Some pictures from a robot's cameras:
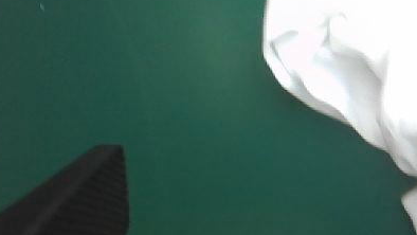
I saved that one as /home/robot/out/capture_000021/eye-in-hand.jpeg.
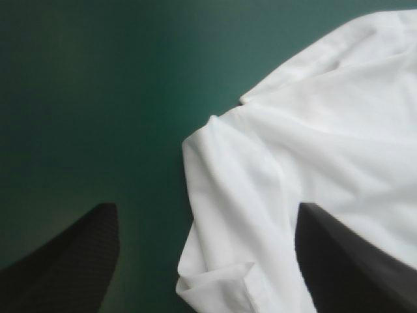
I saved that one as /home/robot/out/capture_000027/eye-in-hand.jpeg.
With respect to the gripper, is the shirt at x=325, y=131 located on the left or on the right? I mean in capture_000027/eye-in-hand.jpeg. right
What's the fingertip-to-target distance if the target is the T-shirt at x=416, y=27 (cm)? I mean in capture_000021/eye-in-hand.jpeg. approx. 26.6 centimetres
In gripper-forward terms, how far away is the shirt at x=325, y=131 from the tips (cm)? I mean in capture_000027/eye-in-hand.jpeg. approx. 15.7 centimetres
